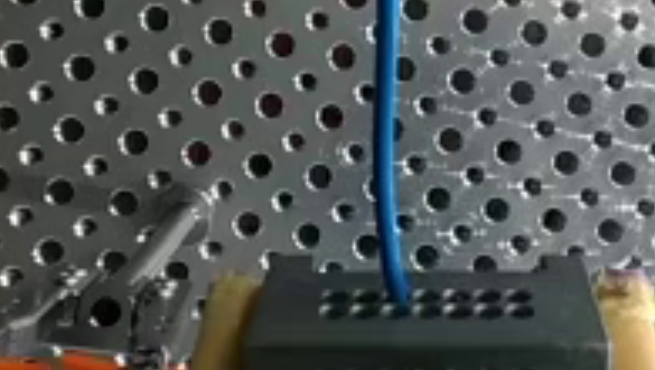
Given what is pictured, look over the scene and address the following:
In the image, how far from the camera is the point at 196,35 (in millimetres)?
323

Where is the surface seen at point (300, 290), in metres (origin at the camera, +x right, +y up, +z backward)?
(-0.003, -0.011, -0.110)

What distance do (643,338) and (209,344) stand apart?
0.047 metres

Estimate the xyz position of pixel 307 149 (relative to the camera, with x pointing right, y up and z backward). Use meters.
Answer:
(-0.006, 0.011, -0.330)

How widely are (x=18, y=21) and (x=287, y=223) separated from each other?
0.104 metres

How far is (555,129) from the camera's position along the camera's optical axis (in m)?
0.325

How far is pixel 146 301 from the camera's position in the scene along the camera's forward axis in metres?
0.211

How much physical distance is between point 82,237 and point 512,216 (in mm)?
139

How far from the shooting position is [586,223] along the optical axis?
32.7 cm

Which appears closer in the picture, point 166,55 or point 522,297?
point 522,297

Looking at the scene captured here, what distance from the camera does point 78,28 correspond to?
32.3 centimetres

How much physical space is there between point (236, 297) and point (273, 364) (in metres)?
0.013

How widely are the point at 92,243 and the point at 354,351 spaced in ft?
0.792

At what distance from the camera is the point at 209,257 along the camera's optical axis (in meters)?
0.337

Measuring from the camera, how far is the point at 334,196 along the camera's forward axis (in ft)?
1.089

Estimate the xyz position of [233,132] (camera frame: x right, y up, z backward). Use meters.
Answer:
(-0.031, 0.017, -0.335)

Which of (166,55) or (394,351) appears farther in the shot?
(166,55)

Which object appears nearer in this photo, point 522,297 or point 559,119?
point 522,297

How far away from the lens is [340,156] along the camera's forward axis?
33.0 centimetres

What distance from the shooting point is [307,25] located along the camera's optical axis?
32.4cm

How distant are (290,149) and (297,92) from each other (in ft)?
0.063
